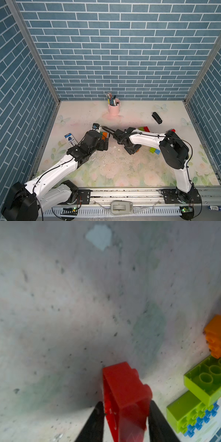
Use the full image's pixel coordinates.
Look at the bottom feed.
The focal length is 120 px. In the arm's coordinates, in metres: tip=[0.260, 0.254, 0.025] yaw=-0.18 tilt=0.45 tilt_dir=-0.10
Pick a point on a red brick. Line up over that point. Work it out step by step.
Red brick: pixel (126, 389)
Going straight down, the gripper lands at: (123, 406)
Error right in the image ~ -0.003 m
Error up in the image ~ 0.027 m
Image right, in the arm's axes = (cos(yaw), sin(yaw)) = (cos(-0.18), sin(-0.18)) = (0.984, -0.179)
Image up, in the arm's axes = (-sin(yaw), cos(yaw)) = (0.179, 0.984)
Move = error right * image right + error up * image up = -0.003 * (0.984, -0.179) + 0.027 * (0.179, 0.984) = (0.002, 0.027) m
New position = tip + move = (0.260, 0.254) + (0.002, 0.027) = (0.262, 0.281) m
Length of the move = sqrt(0.002**2 + 0.027**2) = 0.027 m
Lined up already (within 0.02 m)? 0.027 >= 0.02, so no
